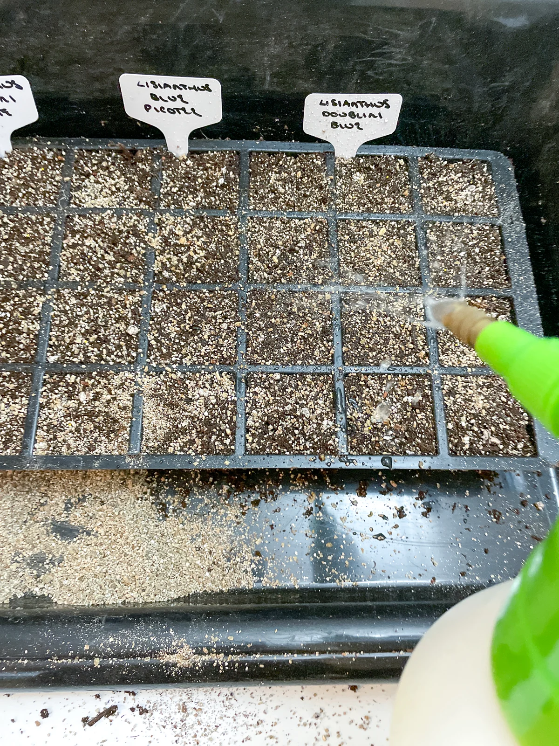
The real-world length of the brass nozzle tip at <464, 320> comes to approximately 0.018 m.
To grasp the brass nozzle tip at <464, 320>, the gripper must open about 0.012 m.
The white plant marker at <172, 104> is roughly 0.064 m across.
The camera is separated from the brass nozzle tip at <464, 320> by 0.212 m.
